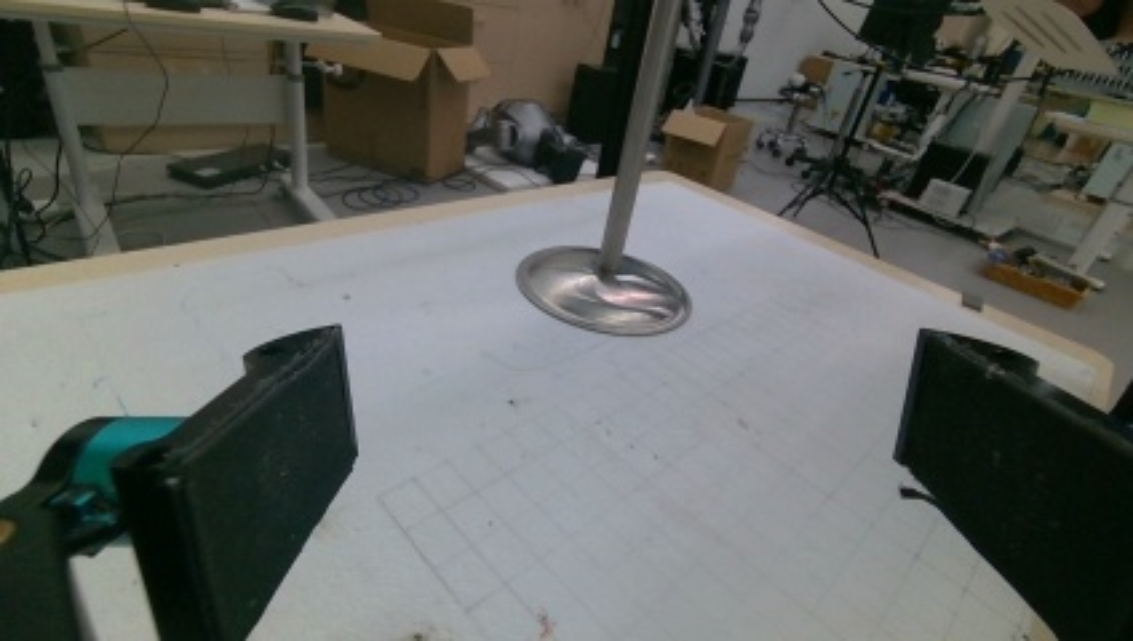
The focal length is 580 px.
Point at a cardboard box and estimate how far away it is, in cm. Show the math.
Position in the image: (394, 108)
Opposite edges: (324, 90), (466, 90)
Span in the image = 466 − 324 = 142 px
Real span ≈ 57.3 cm
Depth = focal length × real span ÷ span in the image = 580 × 57.3 ÷ 142 = 234.0 cm
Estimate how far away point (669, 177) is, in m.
0.825
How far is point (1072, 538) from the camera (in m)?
0.063
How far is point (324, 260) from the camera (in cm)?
45.3
